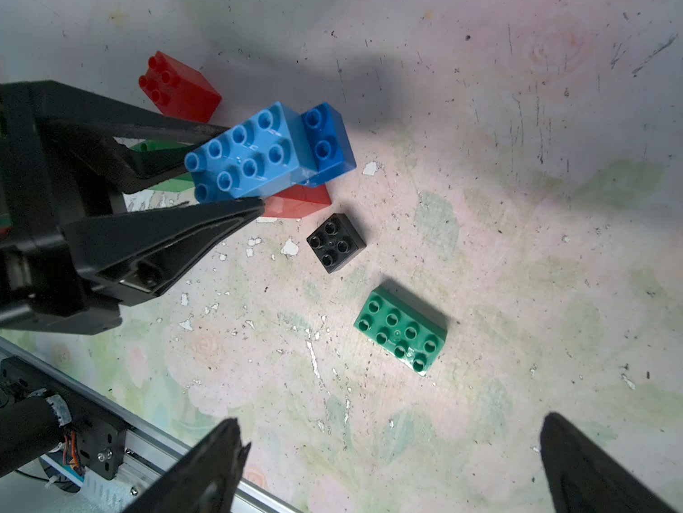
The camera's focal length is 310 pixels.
- Would a gripper moving from the long light blue lego brick at pixel (247, 158) to the green long brick at pixel (399, 337) need to go leftward in the frame?
A) no B) yes
- A
- To swap the places of the long light blue lego brick at pixel (247, 158) and the green long brick at pixel (399, 337), which way in the image must the long light blue lego brick at pixel (247, 158) move, right or left?
A) right B) left
- A
- If a horizontal line swept down the image from its top edge, which would it touch first, the green long brick at pixel (399, 337) or the long light blue lego brick at pixel (247, 158)?
A) the green long brick B) the long light blue lego brick
- B
- A graduated filter darkens the photo progressively toward its top edge. Which of the black square brick at pixel (334, 241) or the green long brick at pixel (399, 337) gets darkened more?
A) the black square brick B) the green long brick
- A
- If the darker blue brick at pixel (327, 144) were put where the black square brick at pixel (334, 241) is and the black square brick at pixel (334, 241) where the darker blue brick at pixel (327, 144) is, would the black square brick at pixel (334, 241) be moving toward the camera?
A) no B) yes
- B
